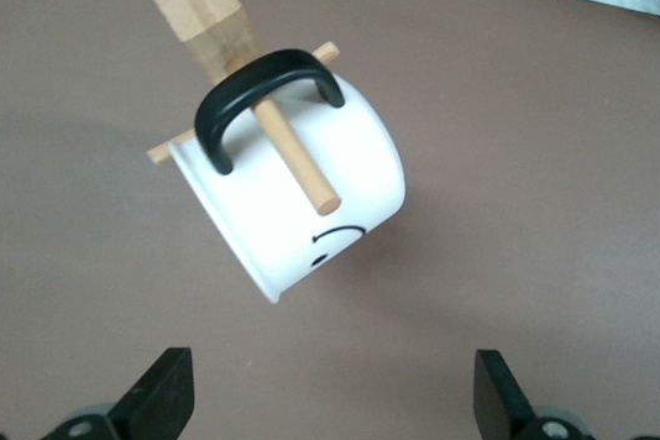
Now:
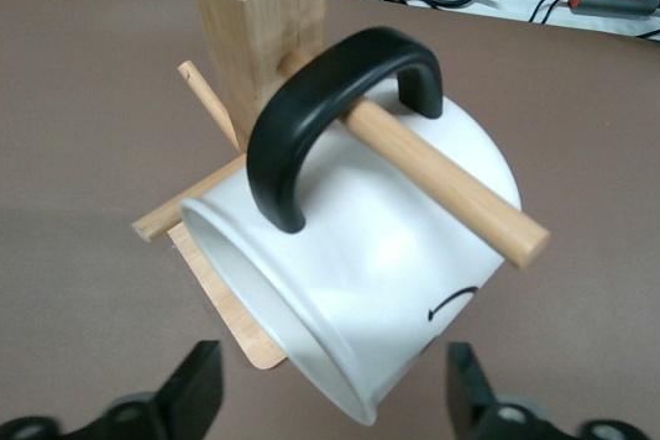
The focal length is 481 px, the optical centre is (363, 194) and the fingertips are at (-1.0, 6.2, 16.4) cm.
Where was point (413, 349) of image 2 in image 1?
[302, 259]
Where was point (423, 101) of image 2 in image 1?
[328, 96]
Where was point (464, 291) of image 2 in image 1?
[346, 227]
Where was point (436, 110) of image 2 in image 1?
[339, 102]
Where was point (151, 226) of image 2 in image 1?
[155, 155]
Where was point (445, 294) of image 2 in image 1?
[326, 227]
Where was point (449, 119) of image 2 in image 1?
[349, 108]
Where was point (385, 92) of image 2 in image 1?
[305, 86]
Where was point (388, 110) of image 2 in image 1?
[296, 101]
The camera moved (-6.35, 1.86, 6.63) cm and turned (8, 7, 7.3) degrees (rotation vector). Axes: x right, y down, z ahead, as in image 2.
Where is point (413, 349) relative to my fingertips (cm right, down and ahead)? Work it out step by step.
In image 1: (302, 259)
Lens distortion: small
With the camera's turn undone = (302, 259) rotated by (-8, -7, -7.3) degrees = (252, 343)
Parallax in x = 252 − 413 = -161 px
Pixels from centre = 252 − 363 = -111 px
Depth = (focal length × move right − pixels from centre × move ahead) / parallax = (481 × (-6.35) − (-111) × 6.63) / (-161) = (-3054.35 − (-735.93)) / (-161) = -2318.42 / (-161) = 14.4 cm
Right of the camera = (x − centre x) × depth / focal length = (413 − 363) × 14.4 / 481 = 1.5 cm
Down from the camera = (y − centre y) × depth / focal length = (349 − 194) × 14.4 / 481 = 4.6 cm
Offset = (right, down, depth) − fingertips = (1.5, 4.6, 14.4) − (-1.0, 6.2, 16.4) = (2.5, -1.6, -2.0) cm
Is that point where the fingertips would close? maybe
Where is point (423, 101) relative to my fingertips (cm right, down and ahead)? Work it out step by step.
In image 1: (328, 96)
Lens distortion: small
With the camera's turn undone = (328, 96) rotated by (-8, -7, -7.3) degrees = (261, 172)
Parallax in x = 261 − 423 = -162 px
Pixels from centre = 261 − 363 = -102 px
Depth = (focal length × move right − pixels from centre × move ahead) / parallax = (481 × (-6.35) − (-102) × 6.63) / (-162) = (-3054.35 − (-676.26)) / (-162) = -2378.09 / (-162) = 14.7 cm
Right of the camera = (x − centre x) × depth / focal length = (423 − 363) × 14.7 / 481 = 1.8 cm
Down from the camera = (y − centre y) × depth / focal length = (101 − 194) × 14.7 / 481 = -2.8 cm
Offset = (right, down, depth) − fingertips = (1.8, -2.8, 14.7) − (-1.0, 6.2, 16.4) = (2.8, -9.0, -1.7) cm
Is that point where the fingertips would close? no
